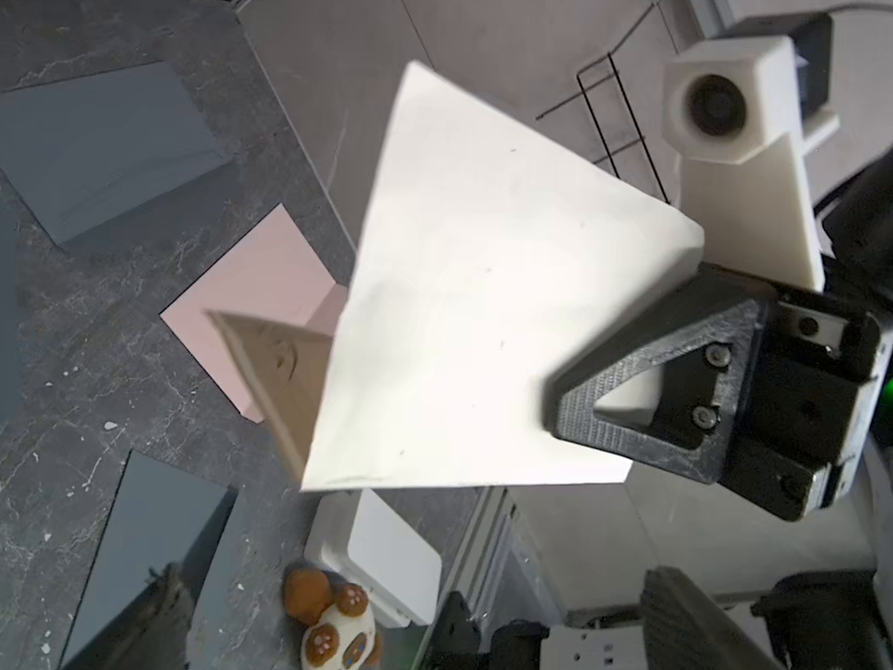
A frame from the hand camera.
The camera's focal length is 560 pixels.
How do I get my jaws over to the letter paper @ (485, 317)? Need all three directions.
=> From the current fingertip position, the letter paper is reached by moving 0.7 inches to the right, 0.8 inches up and 2.3 inches forward.
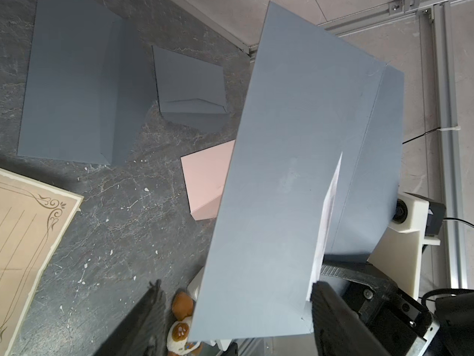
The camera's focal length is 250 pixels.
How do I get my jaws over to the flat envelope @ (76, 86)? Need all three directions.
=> From the current fingertip position, the flat envelope @ (76, 86) is reached by moving 8.6 inches to the left, 0.6 inches up and 11.0 inches forward.
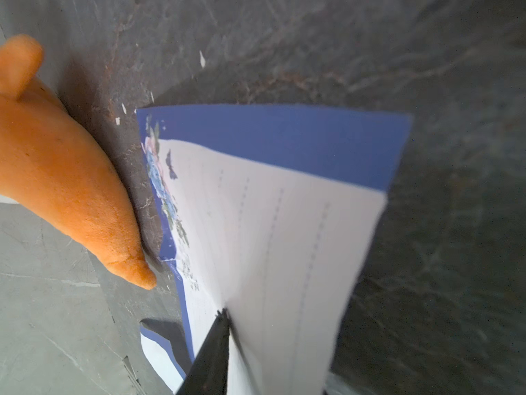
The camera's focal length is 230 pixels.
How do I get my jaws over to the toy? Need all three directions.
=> From the current fingertip position, the toy is reached by moving 4.8 inches to the left, 1.9 inches up and 2.3 inches forward.
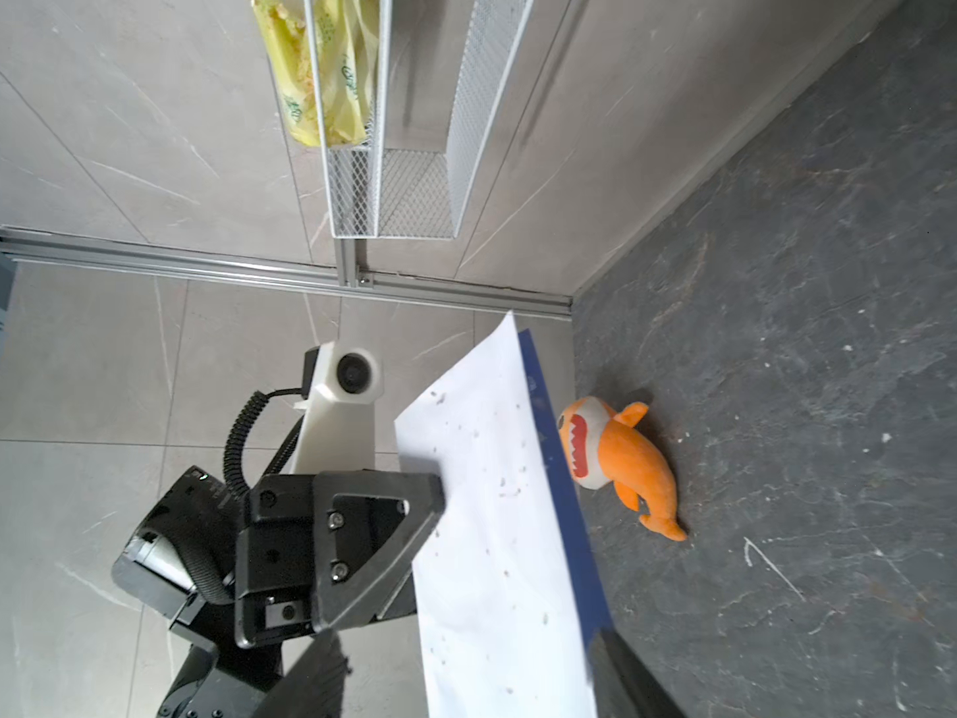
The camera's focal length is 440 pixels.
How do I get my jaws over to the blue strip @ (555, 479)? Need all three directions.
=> From the current fingertip position, the blue strip @ (555, 479) is reached by moving 0.9 inches to the right, 0.3 inches up and 1.8 inches forward.
